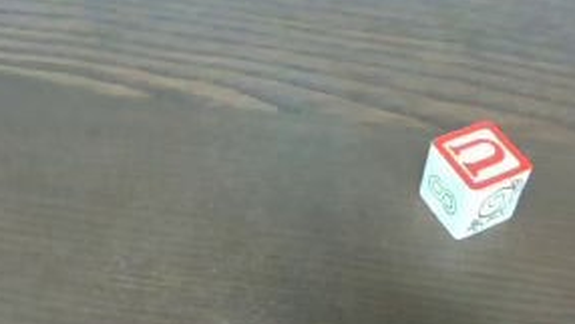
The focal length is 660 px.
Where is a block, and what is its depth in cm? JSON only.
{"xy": [477, 170], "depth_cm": 25.1}
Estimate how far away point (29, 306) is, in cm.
23.3
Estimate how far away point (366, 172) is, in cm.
28.6
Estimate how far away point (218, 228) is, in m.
0.261
